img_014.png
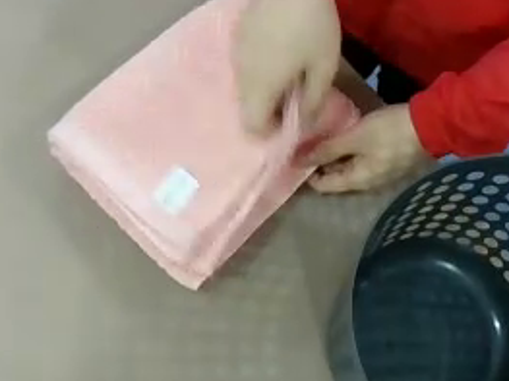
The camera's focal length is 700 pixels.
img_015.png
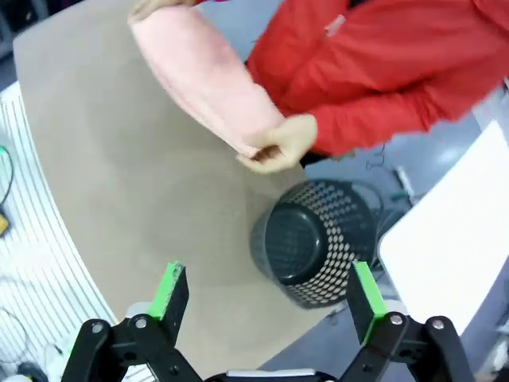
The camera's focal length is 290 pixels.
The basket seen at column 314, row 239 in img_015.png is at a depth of 734 millimeters.
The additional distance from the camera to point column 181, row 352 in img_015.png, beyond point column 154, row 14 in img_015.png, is 118 millimeters.
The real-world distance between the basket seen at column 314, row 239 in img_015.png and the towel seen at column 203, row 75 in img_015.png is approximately 482 millimeters.
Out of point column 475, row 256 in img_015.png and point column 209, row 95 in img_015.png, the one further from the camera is point column 475, row 256 in img_015.png.
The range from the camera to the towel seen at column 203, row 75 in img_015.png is 494 millimeters.
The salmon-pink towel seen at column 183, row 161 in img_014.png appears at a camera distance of 625 millimeters.
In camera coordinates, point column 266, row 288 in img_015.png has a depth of 683 millimeters.
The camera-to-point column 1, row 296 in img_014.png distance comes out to 639 millimeters.
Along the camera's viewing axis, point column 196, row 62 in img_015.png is 497 millimeters out.
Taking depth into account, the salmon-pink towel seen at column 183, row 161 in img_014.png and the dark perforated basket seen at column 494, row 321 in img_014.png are 352 millimeters apart.
